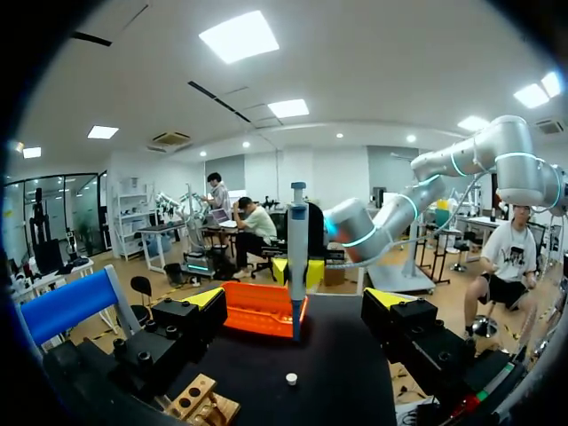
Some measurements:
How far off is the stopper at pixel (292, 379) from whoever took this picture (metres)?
about 0.28m
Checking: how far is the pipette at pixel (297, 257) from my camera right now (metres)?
about 0.22m
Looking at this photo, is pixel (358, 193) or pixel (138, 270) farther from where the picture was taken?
pixel (358, 193)
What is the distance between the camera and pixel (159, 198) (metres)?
about 2.30m
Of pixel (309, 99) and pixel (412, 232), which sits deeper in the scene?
pixel (309, 99)
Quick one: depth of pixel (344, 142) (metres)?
about 4.60m
